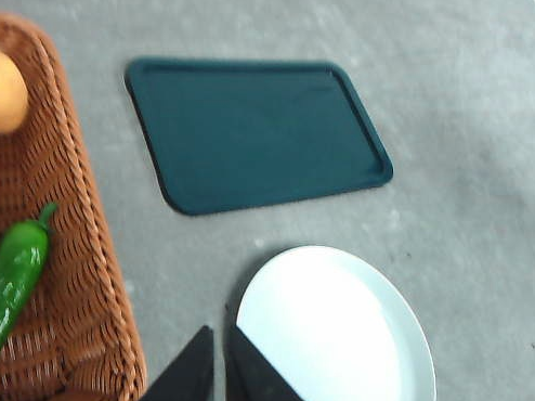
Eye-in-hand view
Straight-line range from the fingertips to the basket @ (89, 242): 8 inches.
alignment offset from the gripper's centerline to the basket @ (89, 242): Left 3 inches and down 2 inches.
